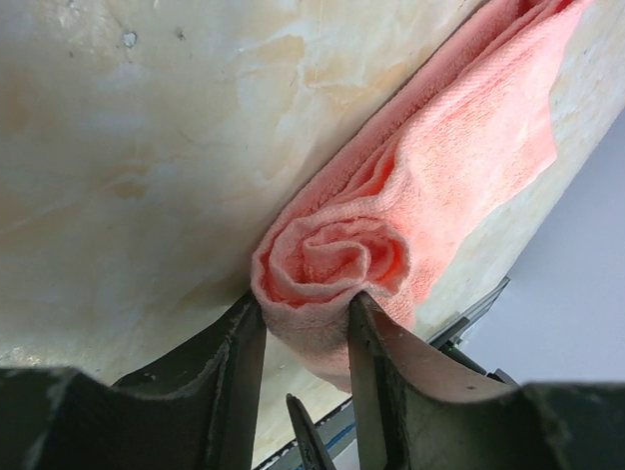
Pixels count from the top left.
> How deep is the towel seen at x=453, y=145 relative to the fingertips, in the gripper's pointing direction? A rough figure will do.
About 5 cm
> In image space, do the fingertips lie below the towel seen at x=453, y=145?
Yes
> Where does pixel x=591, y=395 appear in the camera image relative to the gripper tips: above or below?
Below
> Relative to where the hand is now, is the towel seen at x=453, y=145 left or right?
Right
